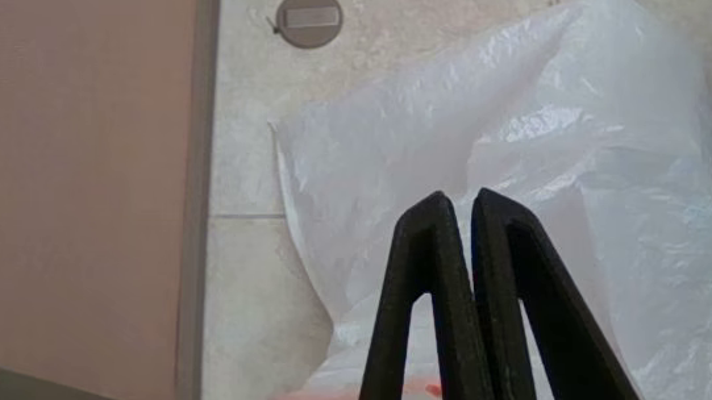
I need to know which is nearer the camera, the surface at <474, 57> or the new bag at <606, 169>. The new bag at <606, 169>
